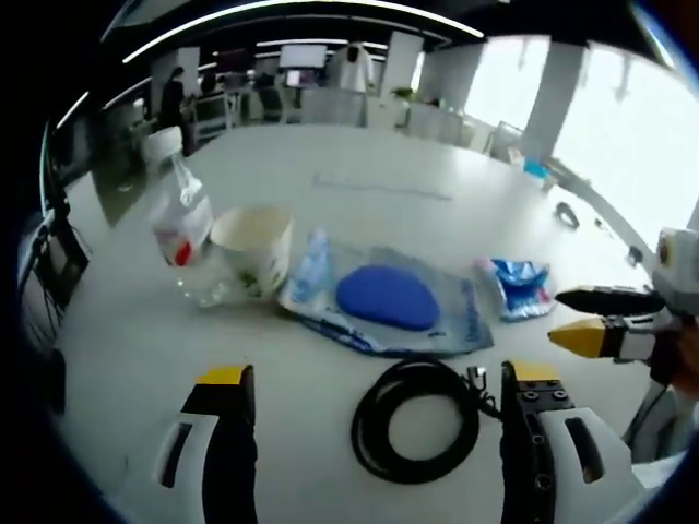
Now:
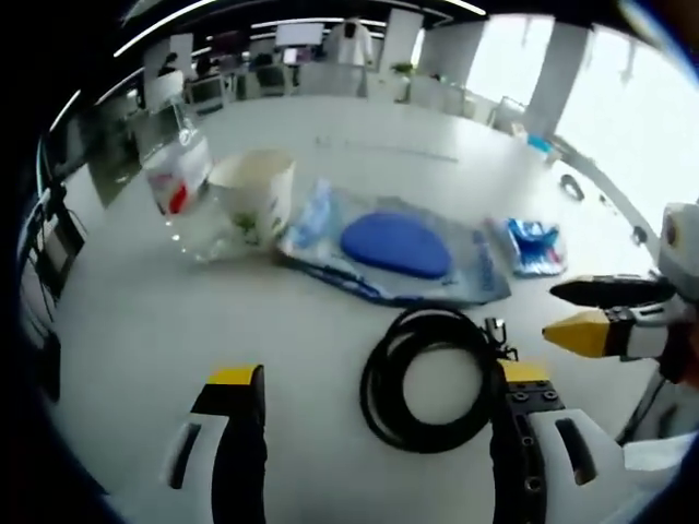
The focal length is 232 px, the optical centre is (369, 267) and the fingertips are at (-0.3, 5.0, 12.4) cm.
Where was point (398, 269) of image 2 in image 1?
[388, 322]
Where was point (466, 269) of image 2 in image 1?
[453, 319]
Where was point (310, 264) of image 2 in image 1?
[308, 318]
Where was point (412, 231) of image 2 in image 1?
[403, 284]
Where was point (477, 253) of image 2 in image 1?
[465, 303]
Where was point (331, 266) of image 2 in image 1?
[327, 320]
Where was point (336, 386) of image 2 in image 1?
[329, 430]
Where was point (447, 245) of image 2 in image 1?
[436, 296]
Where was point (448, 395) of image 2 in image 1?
[430, 436]
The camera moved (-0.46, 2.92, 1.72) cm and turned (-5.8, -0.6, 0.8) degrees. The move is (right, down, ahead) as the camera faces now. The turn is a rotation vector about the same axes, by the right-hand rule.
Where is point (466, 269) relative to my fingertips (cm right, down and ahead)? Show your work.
In image 1: (453, 319)
Lens distortion: too large to triangulate
Depth ≈ 22.1 cm
Right of the camera ≈ 9.8 cm
Down from the camera ≈ 0.2 cm
Offset = (right, down, depth) − fingertips = (9.8, 0.2, 22.1) − (-0.3, 5.0, 12.4) = (10.1, -4.8, 9.7) cm
Between the fingers? no
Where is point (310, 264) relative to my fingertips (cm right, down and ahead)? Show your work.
In image 1: (308, 318)
Lens distortion: small
Corrected for the turn = (308, 318) rotated by (5.8, 0.6, -0.8) degrees = (312, 295)
Shift in y = 295 − 264 = 31 px
Pixels from centre = 295 − 267 = 28 px
Depth = (focal length × move down − pixels from centre × move ahead) / shift = (232 × 2.92 − 28 × 1.72) / 31 = (677.44 − 48.16) / 31 = 629.28 / 31 = 20.3 cm
Right of the camera ≈ -5.3 cm
Down from the camera ≈ -0.2 cm
Offset = (right, down, depth) − fingertips = (-5.3, -0.2, 20.3) − (-0.3, 5.0, 12.4) = (-5.0, -5.2, 7.9) cm
Between the fingers? no
